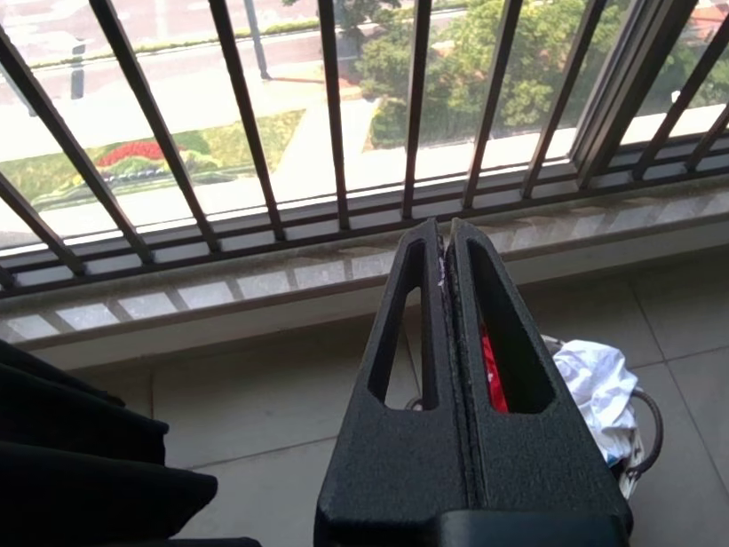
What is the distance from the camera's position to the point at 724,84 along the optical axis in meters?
1.208

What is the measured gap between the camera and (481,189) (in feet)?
4.245

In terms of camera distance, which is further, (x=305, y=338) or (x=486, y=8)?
(x=305, y=338)

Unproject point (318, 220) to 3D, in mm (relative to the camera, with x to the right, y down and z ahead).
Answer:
(-100, -115, 1258)

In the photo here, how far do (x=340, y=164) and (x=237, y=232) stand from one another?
276 mm

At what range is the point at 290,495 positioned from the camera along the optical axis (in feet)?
4.319

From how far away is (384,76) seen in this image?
1.025 m

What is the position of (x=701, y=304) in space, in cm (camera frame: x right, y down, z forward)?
(89.4, 8.2, 147.6)

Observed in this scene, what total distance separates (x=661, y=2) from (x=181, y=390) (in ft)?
4.264

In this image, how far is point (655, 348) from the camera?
142.6cm

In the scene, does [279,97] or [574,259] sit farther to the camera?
[574,259]

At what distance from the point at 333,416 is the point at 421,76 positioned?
0.798m

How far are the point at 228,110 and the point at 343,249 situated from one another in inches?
15.80

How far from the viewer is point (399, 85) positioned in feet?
3.459

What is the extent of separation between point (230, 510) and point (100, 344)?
46.6 centimetres

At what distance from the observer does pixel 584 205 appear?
132.4 centimetres

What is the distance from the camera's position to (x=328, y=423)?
1.372 meters

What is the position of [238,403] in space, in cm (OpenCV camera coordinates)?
(-30.1, 31.2, 139.9)

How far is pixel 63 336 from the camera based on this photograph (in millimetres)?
1203

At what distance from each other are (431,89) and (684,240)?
814 millimetres

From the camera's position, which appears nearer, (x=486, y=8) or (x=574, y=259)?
(x=486, y=8)
